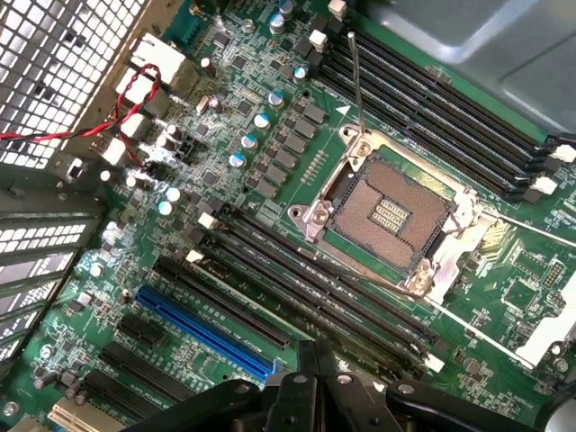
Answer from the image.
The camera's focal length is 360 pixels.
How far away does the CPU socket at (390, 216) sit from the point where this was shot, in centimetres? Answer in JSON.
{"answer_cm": 20.8}
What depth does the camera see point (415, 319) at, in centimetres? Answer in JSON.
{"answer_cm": 20.9}
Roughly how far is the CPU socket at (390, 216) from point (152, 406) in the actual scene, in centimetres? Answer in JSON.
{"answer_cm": 18.2}
